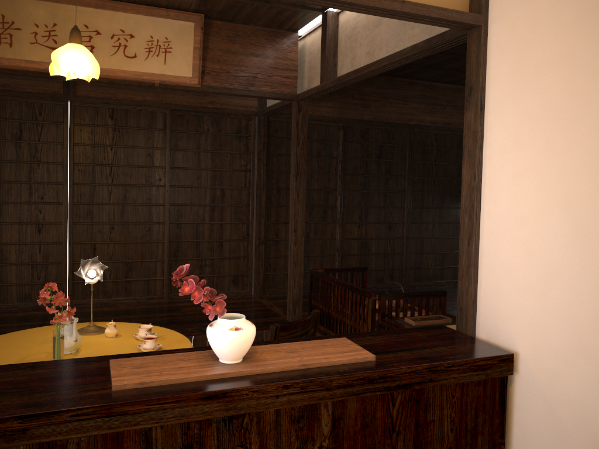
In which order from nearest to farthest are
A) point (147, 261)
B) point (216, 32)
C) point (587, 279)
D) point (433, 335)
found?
point (587, 279) → point (433, 335) → point (216, 32) → point (147, 261)

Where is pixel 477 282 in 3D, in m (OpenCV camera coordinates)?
(0.86, 0.35, 2.49)

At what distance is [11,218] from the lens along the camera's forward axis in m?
4.86

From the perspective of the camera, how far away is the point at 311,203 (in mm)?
6049

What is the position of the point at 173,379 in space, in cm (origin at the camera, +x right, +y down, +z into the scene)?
(-43, 59, 179)

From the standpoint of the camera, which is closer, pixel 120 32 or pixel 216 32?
pixel 120 32

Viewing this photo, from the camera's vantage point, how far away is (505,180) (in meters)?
2.33

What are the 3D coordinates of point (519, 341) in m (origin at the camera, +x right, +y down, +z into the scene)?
(0.95, 0.57, 2.25)

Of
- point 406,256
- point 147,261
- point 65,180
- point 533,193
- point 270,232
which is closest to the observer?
point 533,193

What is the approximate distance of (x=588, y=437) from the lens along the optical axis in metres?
1.93

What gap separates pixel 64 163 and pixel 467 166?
3.95 metres

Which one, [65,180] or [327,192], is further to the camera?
[327,192]

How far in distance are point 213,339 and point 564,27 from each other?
1.82m

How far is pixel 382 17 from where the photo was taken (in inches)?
136

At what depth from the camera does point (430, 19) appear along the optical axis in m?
2.35

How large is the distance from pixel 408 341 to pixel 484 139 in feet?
3.32

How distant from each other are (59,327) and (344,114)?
165 inches

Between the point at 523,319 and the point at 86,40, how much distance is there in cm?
352

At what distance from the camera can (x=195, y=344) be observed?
4372 millimetres

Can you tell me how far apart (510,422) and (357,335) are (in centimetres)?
76

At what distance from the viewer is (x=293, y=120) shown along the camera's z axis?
4678mm

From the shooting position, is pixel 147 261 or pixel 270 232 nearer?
pixel 147 261

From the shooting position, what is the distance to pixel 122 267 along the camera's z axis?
525 cm
